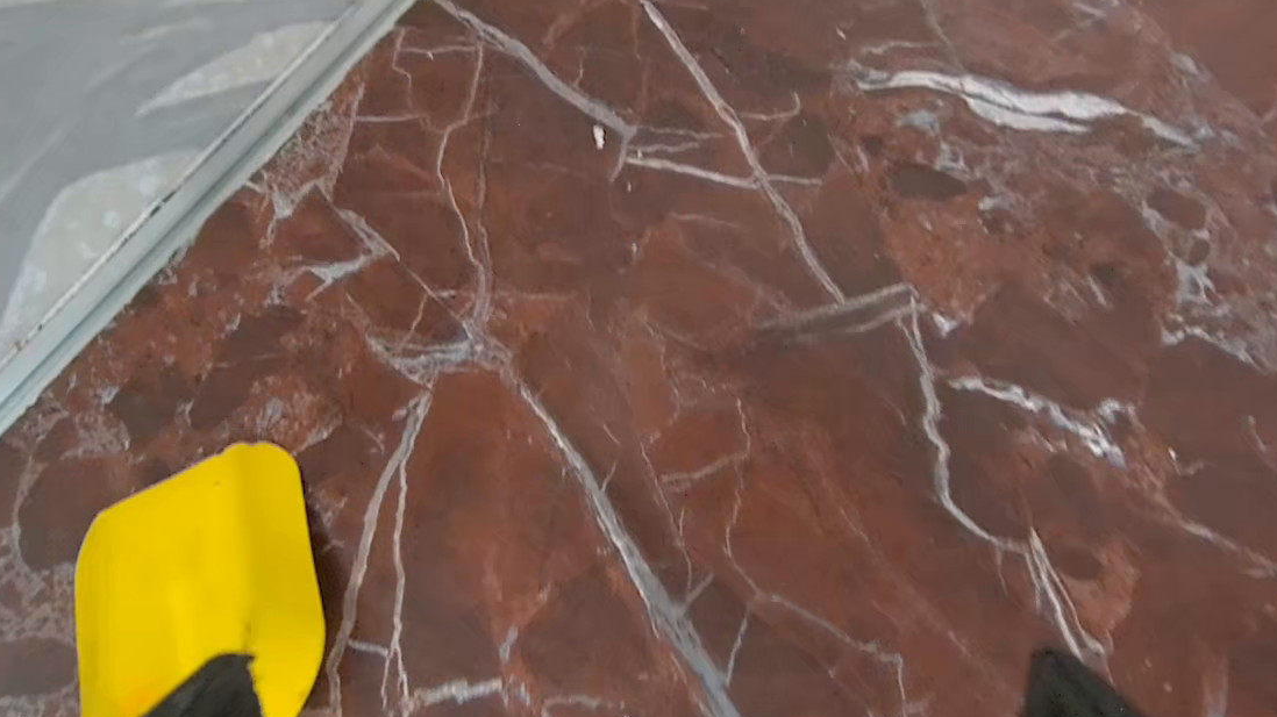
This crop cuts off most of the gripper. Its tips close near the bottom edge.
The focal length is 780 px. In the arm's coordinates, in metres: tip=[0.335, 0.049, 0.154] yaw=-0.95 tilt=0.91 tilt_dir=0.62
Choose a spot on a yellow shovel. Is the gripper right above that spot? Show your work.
Yellow shovel: pixel (195, 560)
Where the gripper would land: (626, 676)
Error right in the image ≈ -0.124 m
Error up in the image ≈ 0.029 m
Image right, in the arm's axes = (cos(yaw), sin(yaw)) = (cos(-0.95), sin(-0.95)) = (0.582, -0.813)
Image up, in the arm's axes = (-sin(yaw), cos(yaw)) = (0.813, 0.582)
Move = error right · image right + error up · image up = -0.124 · (0.582, -0.813) + 0.029 · (0.813, 0.582) = (-0.049, 0.118) m
Goal = tip + move = (0.335, 0.049) + (-0.049, 0.118) = (0.286, 0.167) m
Distance to move = √((-0.049)² + 0.118²) = 0.128 m
Lined up (within 0.02 m)? 0.128 ≥ 0.02, so no
